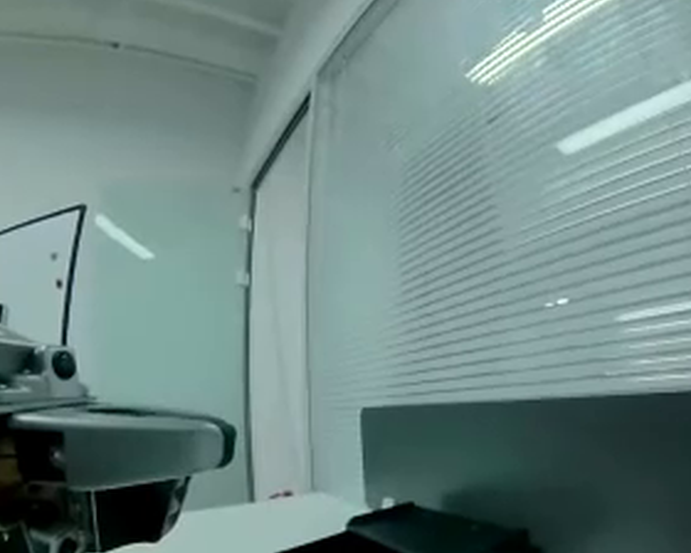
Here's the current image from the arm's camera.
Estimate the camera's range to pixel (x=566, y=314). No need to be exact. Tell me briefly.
Roughly 46 cm.

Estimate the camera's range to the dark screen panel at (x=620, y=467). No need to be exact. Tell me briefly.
Roughly 30 cm.

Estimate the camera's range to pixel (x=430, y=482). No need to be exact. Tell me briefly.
Roughly 57 cm.

